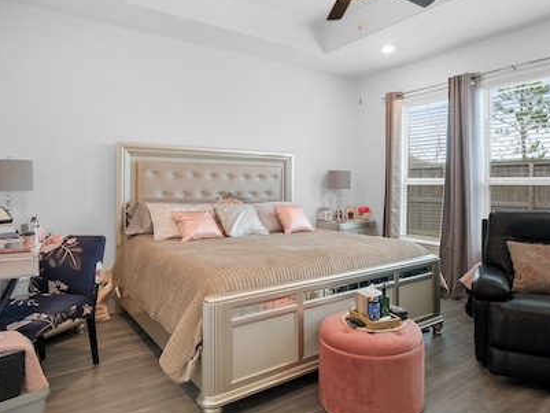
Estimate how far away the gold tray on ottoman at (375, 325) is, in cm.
210.2
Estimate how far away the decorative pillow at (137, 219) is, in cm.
349.8
